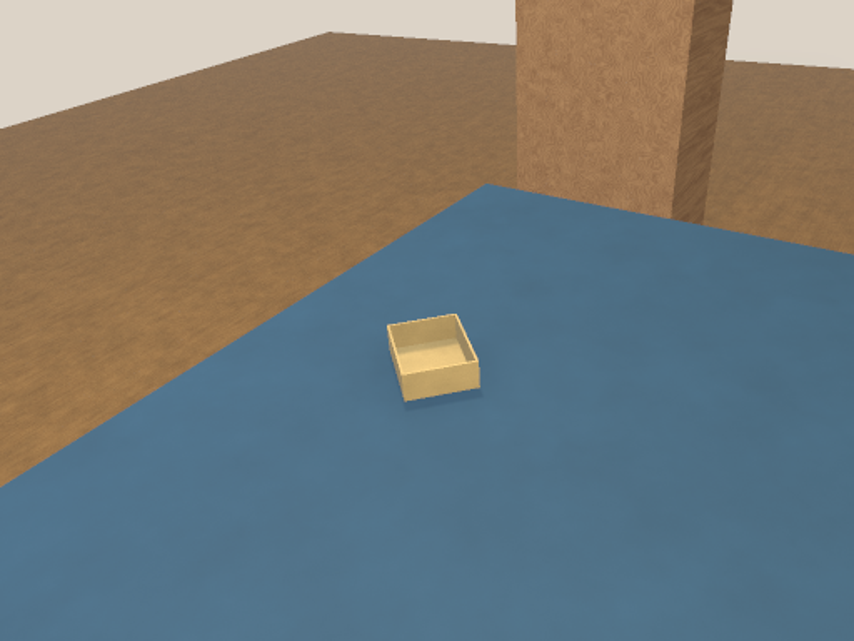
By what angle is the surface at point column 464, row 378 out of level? 90 degrees
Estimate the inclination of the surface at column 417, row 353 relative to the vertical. 88 degrees
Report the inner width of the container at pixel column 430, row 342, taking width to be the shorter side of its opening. 2.0 in
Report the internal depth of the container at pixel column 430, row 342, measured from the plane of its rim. 0.8 in
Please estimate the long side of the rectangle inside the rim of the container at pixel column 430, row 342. 2.4 in
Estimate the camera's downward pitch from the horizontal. 32 degrees
